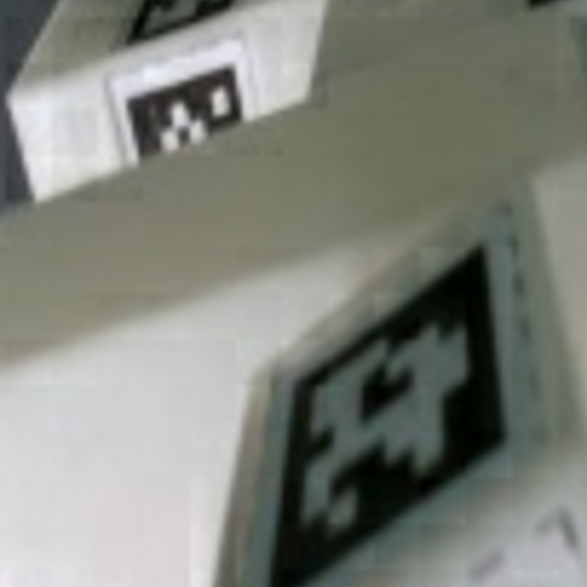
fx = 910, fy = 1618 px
Distance from the spot at (x=376, y=325) to the chair near (x=469, y=296) in cm?
0.9 cm
Is the gap between the camera and the chair near (x=469, y=296) smaller than 13 cm?
a: Yes
b: No
a
How far from the camera would you say the spot at (x=538, y=43) is?
a: 38.1 cm
b: 24.8 cm
c: 16.1 cm
d: 10.5 cm
d
From the camera's point of view, which is nearer: the spot at (x=215, y=365) or the spot at (x=48, y=146)?
a: the spot at (x=48, y=146)
b: the spot at (x=215, y=365)
b
Which is the more faraway one, the spot at (x=31, y=250) or the spot at (x=376, y=325)?
a: the spot at (x=376, y=325)
b: the spot at (x=31, y=250)
b
